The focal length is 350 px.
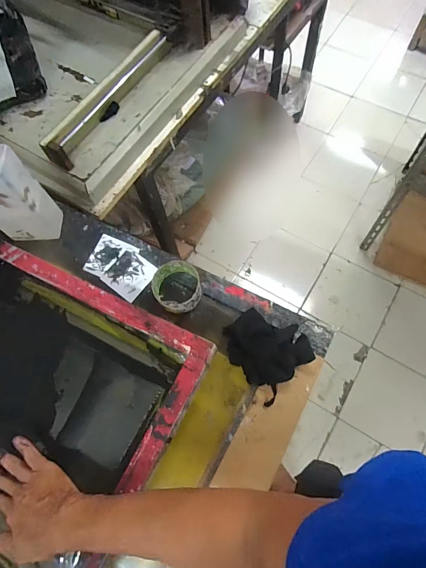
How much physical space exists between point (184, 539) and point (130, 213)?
3.786 ft

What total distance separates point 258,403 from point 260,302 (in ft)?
0.55

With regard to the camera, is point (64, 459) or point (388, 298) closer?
point (64, 459)

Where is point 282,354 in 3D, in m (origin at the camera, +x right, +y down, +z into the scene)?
(0.107, 0.108, 0.535)

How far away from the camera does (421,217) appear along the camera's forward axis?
4.856 feet

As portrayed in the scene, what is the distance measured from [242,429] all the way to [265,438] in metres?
0.04

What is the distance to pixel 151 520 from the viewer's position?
0.35m

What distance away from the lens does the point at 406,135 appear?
167.4cm

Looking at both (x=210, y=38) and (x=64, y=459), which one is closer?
(x=64, y=459)

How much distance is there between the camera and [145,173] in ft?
2.71

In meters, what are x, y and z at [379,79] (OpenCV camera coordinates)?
(0.957, -1.170, 1.986)

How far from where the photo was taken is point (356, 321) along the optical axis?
4.463 feet

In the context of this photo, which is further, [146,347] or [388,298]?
[388,298]

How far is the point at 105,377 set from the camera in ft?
1.75

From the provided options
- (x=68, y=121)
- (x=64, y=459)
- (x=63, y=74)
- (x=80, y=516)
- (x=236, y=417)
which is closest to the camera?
(x=80, y=516)

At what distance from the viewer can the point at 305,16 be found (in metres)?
1.21

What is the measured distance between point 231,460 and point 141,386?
0.575ft

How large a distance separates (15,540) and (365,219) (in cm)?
155.0

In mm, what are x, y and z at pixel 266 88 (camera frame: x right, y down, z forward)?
(220, -801, 1419)

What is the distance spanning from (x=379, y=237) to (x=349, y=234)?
0.12 metres

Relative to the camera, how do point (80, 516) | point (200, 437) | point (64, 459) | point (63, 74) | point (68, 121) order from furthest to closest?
point (63, 74) → point (68, 121) → point (200, 437) → point (64, 459) → point (80, 516)

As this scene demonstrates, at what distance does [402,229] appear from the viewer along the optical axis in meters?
1.49

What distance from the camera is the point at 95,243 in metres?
0.67
